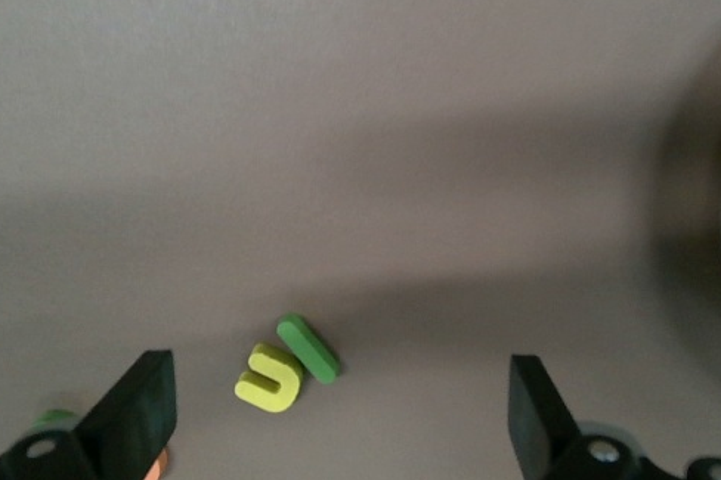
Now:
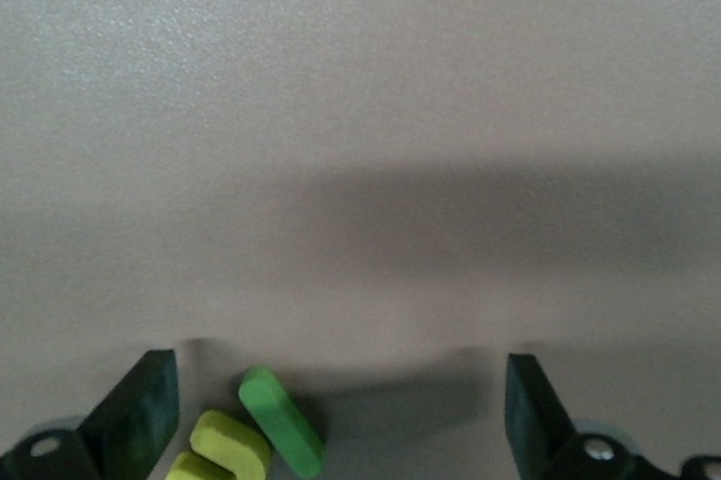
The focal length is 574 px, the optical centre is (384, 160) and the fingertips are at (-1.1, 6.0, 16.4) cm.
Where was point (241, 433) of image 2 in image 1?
[281, 356]
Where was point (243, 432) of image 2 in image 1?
[282, 356]
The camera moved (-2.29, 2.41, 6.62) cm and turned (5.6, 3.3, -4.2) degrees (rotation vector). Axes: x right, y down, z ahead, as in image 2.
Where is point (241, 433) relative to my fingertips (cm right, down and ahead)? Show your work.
Same point in image 1: (281, 356)
Lens distortion: small
With the camera's turn undone = (281, 356) rotated by (-5.6, -3.3, 4.2) degrees = (225, 414)
Disparity in y = 414 - 433 = -19 px
Pixels from centre = 414 - 160 = 254 px
Depth = (focal length * move down - pixels from centre * move ahead) / disparity = (574 * 2.41 - 254 * 6.62) / (-19) = (1383.34 - 1681.48) / (-19) = -298.14 / (-19) = 15.7 cm
Right of the camera = (x - centre x) * depth / focal length = (241 - 384) * 15.7 / 574 = -3.9 cm
Down from the camera = (y - centre y) * depth / focal length = (433 - 160) * 15.7 / 574 = 7.5 cm
Offset = (right, down, depth) - fingertips = (-3.9, 7.5, 15.7) - (-1.1, 6.0, 16.4) = (-2.8, 1.5, -0.7) cm
Is that point where the fingertips would close? maybe
